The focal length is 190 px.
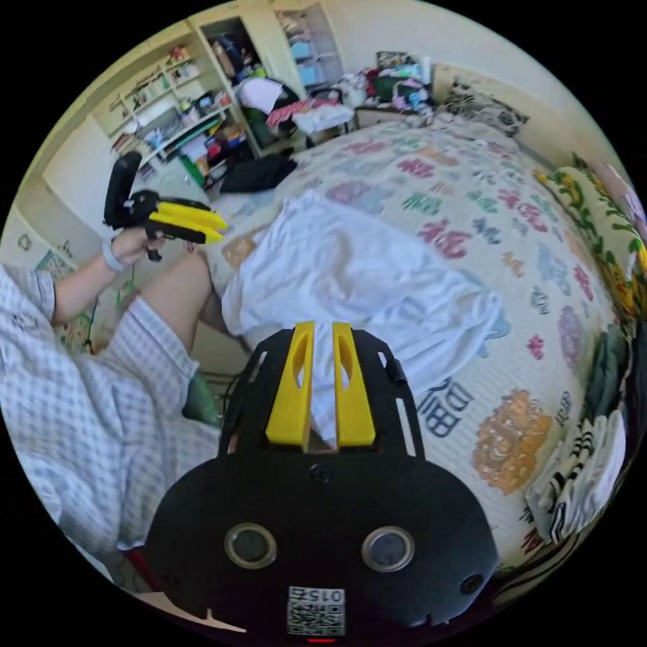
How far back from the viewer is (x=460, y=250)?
0.878ft

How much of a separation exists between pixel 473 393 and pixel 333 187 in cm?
51.5

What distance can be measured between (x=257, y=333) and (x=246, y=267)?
0.14 m

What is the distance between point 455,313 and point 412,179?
0.39 metres

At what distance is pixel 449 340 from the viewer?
0.735 ft

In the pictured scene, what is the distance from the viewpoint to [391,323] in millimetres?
249

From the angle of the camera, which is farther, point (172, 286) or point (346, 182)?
point (346, 182)

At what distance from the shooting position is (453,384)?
206 mm

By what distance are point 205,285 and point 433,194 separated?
568mm

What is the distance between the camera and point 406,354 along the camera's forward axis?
22.9cm

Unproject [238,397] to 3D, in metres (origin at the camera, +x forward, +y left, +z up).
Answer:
(0.072, 0.036, -0.029)

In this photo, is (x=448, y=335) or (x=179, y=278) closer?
(x=448, y=335)

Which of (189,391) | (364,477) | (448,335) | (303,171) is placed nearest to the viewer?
(364,477)

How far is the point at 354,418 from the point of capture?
64 millimetres

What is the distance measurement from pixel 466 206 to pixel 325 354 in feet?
1.47

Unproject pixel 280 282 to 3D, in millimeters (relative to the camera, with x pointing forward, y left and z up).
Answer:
(315, 76, 79)

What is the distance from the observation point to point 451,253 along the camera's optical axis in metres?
0.27

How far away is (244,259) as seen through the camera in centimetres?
35.8

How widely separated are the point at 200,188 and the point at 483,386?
7.478ft

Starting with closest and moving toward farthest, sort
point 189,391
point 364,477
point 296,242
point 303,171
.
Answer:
point 364,477, point 189,391, point 296,242, point 303,171

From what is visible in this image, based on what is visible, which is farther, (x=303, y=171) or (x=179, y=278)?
(x=303, y=171)

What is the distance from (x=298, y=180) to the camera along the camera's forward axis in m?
0.45

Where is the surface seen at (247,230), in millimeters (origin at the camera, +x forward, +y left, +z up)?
(397, 184, 234)
